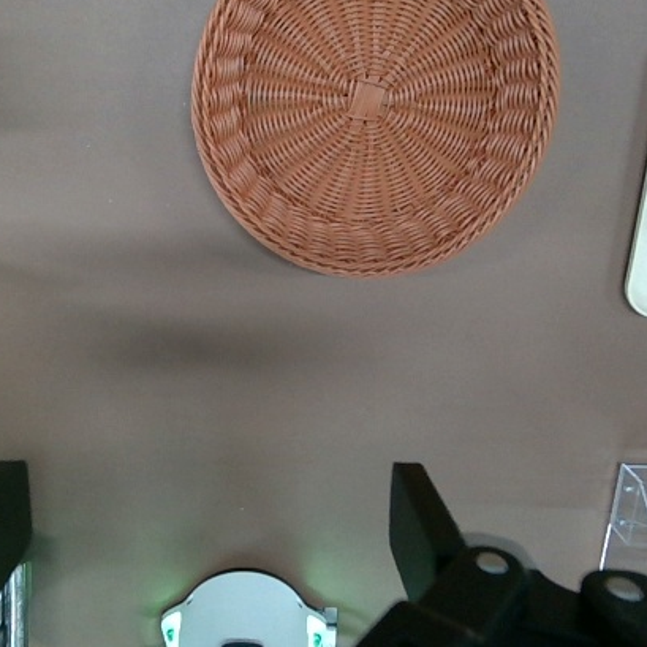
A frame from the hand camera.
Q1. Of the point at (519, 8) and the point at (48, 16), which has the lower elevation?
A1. point at (48, 16)

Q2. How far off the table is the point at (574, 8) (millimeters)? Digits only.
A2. 0

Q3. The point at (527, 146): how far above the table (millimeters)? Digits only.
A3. 51

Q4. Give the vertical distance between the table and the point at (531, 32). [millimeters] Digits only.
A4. 49

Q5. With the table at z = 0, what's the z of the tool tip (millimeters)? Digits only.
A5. 426

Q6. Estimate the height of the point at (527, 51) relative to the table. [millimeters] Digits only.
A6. 44

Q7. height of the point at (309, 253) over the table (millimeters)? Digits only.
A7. 47

